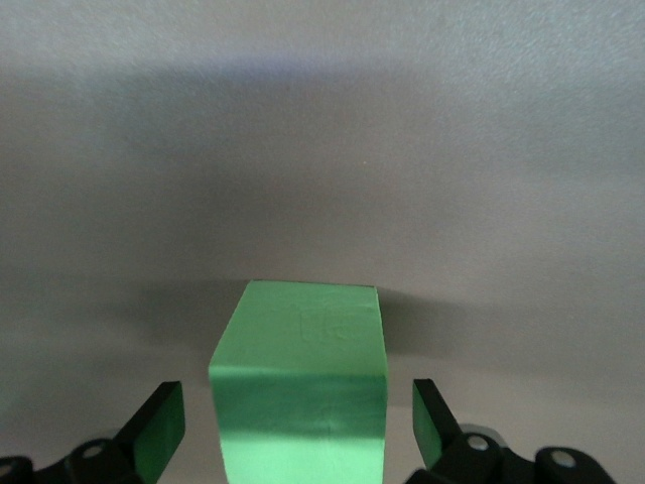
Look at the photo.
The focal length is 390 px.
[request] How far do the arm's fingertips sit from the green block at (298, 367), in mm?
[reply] I'd put it at 48 millimetres.
